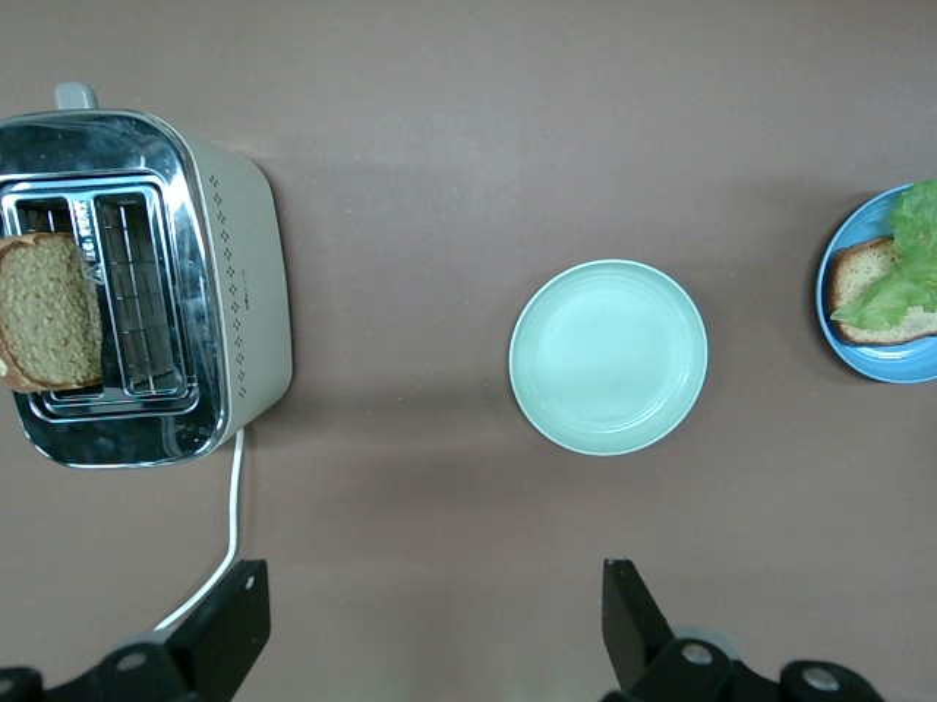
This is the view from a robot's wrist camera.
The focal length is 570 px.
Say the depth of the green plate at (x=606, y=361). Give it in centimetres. 58.2 cm
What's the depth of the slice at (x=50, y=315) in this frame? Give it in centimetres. 38.0 cm
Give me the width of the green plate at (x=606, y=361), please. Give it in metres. 0.198 m
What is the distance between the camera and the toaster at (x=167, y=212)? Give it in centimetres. 38.0 cm
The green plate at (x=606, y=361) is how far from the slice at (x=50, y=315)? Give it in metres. 0.469 m
